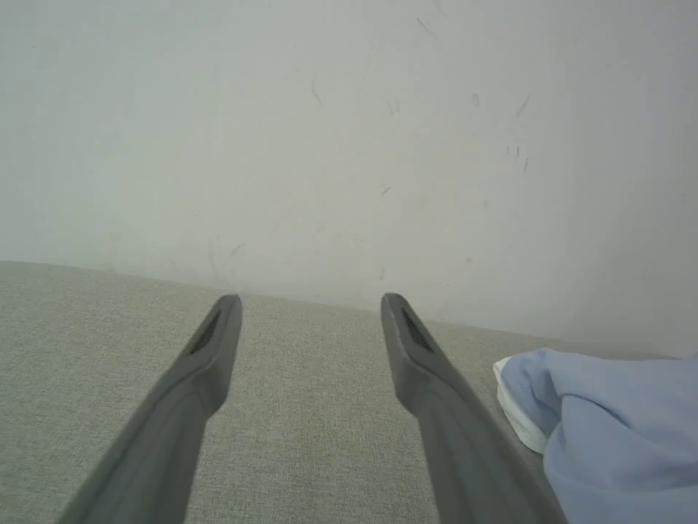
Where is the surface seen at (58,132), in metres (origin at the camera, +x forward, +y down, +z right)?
(0.438, -0.172, -0.386)

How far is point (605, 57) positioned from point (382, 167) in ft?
0.997

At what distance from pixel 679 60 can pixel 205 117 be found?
61.0 cm

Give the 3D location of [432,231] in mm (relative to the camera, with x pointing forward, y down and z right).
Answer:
(537, -44, 120)

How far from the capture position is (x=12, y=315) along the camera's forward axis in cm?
28.7

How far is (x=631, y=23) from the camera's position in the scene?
1.412 feet

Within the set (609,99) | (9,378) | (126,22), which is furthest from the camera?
(609,99)

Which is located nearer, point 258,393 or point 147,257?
point 258,393

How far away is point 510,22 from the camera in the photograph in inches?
16.60

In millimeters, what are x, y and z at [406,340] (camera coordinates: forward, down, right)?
(87, 19, 13)

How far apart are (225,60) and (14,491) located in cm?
44.3

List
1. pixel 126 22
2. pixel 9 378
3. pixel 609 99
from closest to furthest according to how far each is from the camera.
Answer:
pixel 9 378, pixel 126 22, pixel 609 99

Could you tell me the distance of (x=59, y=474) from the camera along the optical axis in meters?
0.179

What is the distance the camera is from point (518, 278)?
58.3 centimetres

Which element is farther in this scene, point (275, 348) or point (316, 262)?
point (316, 262)

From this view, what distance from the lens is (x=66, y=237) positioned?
19.75 inches

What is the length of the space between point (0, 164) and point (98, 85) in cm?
19.4

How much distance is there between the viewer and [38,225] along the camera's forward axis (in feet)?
1.608

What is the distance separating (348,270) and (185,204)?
0.847 ft

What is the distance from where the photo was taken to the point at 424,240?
0.544 meters

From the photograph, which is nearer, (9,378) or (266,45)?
(9,378)

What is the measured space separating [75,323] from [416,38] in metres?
0.469

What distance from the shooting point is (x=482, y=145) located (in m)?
0.486
